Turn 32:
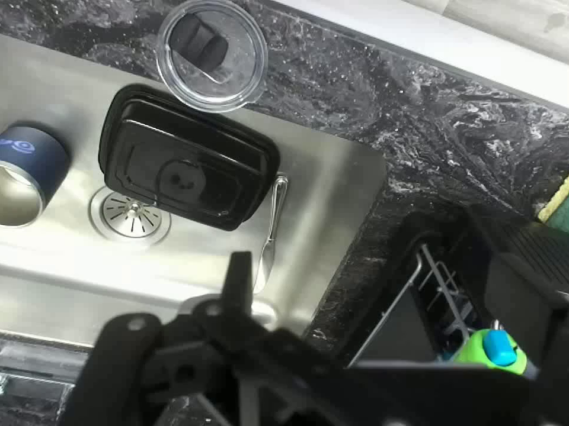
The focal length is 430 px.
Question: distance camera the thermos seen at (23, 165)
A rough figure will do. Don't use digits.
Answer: Fifty centimetres.

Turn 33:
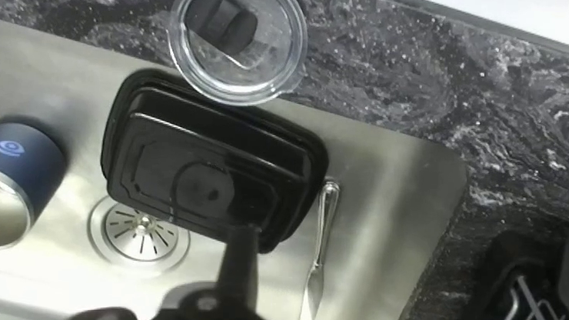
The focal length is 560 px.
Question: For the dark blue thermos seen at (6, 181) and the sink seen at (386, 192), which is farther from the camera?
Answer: The sink.

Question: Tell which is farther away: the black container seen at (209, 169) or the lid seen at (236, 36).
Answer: The black container.

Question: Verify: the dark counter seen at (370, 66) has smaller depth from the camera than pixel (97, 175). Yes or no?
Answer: Yes.

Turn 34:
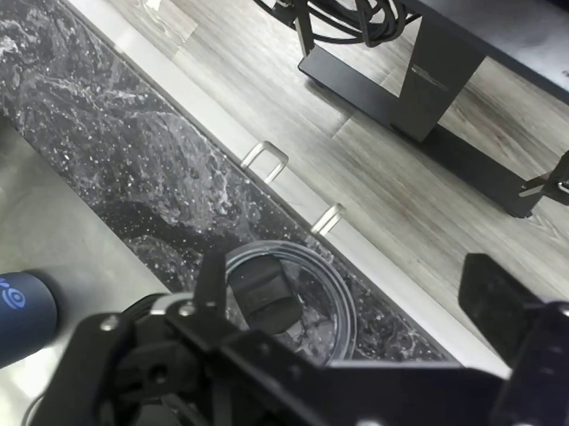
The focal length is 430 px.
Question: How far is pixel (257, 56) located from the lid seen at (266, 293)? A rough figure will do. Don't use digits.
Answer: Ninety-four centimetres.

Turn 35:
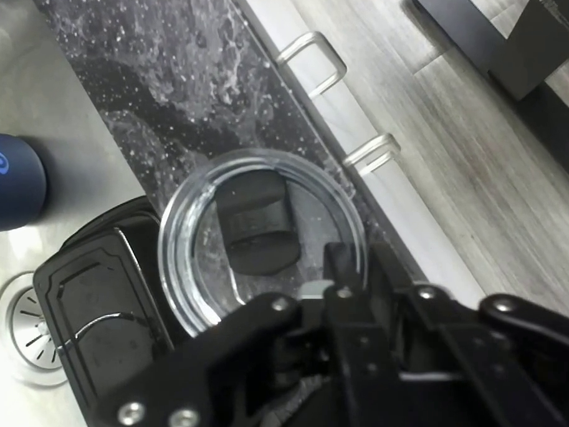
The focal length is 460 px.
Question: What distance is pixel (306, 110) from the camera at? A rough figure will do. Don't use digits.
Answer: Twenty-one centimetres.

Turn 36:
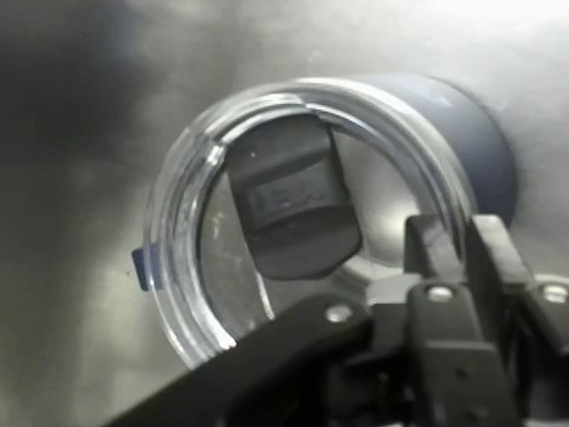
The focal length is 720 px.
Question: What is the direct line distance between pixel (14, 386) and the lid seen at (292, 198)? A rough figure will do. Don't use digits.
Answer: Twenty-one centimetres.

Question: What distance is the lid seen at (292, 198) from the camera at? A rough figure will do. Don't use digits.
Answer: Twenty centimetres.

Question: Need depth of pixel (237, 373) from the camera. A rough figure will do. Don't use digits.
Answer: Eleven centimetres.

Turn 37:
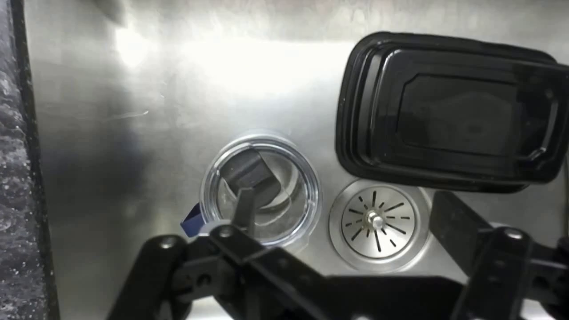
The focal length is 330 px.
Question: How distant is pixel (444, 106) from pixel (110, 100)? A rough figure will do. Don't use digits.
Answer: Thirty-one centimetres.

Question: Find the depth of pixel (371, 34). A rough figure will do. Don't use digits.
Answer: Thirty-three centimetres.

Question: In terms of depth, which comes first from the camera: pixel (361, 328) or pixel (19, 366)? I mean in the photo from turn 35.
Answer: Pixel (361, 328).

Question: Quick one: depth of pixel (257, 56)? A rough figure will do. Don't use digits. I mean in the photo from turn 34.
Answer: One hundred nine centimetres.

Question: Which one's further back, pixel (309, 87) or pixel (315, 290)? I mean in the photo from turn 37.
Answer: Pixel (309, 87).

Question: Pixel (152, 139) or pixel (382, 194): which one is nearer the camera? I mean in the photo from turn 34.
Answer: Pixel (152, 139).

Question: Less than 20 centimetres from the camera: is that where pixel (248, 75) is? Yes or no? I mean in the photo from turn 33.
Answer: No.

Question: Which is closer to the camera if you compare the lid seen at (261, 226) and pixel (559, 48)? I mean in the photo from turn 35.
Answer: The lid seen at (261, 226).

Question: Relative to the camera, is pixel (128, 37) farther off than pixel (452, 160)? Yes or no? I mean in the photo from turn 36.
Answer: Yes.

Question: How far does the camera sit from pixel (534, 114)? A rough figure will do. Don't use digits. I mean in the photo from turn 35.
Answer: Eighty-four centimetres.

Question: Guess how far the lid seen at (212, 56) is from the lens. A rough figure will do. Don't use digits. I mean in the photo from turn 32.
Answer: Thirty-six centimetres.

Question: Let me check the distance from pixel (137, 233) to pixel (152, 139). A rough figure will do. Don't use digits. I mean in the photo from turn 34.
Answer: Six centimetres.

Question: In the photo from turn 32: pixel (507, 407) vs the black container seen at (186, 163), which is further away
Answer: The black container seen at (186, 163).

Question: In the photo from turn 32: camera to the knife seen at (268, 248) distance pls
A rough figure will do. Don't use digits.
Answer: Sixty-nine centimetres.

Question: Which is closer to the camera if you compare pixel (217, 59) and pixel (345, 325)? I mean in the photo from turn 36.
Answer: Pixel (345, 325).

